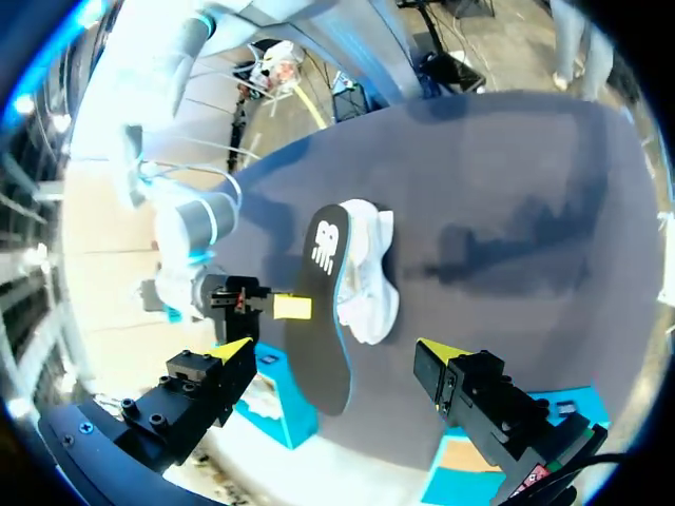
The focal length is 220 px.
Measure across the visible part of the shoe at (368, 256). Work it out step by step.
Physical size ≈ 27.4 cm
Edges: (367, 343), (370, 203)
Apparent size = √((370 − 367)² + (343 − 203)²) = 140 px
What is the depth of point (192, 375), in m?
0.06
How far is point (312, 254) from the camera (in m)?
0.25
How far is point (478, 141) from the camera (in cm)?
32.8
